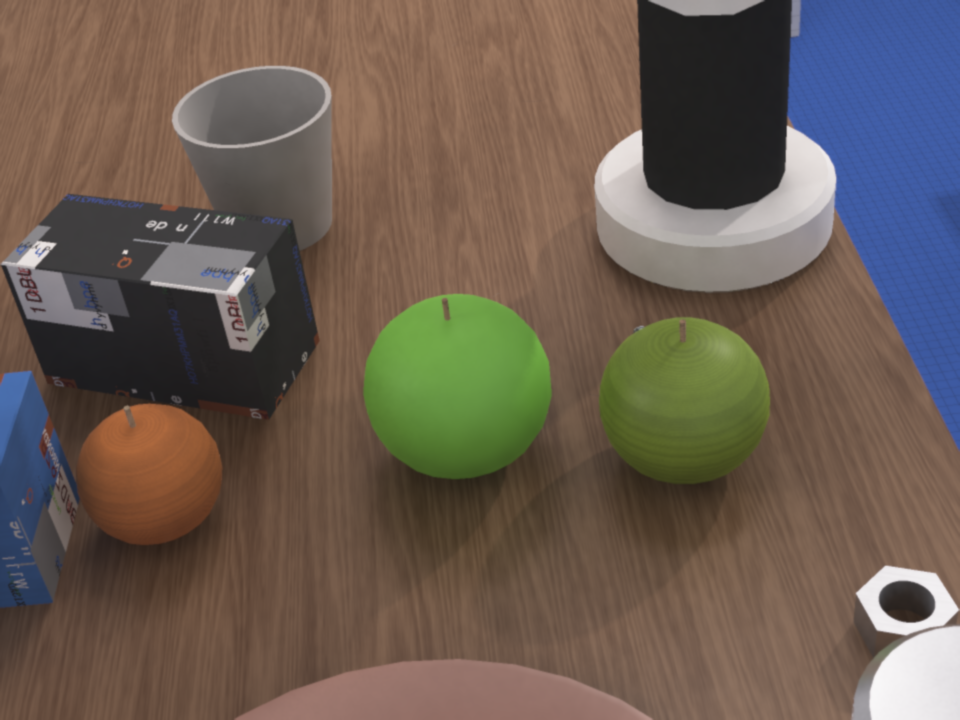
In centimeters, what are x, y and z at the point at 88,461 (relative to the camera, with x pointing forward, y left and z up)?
(59.4, 16.3, -4.2)

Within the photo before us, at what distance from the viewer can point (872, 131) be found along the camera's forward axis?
2.44m

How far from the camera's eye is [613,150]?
0.76 meters

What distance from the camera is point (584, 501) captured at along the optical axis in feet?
2.02

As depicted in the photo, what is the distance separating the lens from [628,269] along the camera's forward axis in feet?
2.39

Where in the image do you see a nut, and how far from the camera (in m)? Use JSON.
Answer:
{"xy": [900, 596], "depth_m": 0.548}

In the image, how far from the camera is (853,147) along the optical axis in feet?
7.91

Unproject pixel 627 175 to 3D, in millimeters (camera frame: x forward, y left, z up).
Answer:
(741, -76, 96)

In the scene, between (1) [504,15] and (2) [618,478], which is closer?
(2) [618,478]

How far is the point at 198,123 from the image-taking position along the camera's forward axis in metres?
0.78

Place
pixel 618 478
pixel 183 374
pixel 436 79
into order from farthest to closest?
pixel 436 79 → pixel 183 374 → pixel 618 478

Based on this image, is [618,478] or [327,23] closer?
[618,478]

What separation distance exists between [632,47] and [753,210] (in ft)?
0.82

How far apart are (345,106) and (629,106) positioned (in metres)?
0.18

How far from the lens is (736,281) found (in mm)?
706

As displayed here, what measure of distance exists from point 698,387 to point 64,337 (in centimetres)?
30.9

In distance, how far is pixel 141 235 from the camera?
2.202 ft

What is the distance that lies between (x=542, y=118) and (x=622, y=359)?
1.003ft
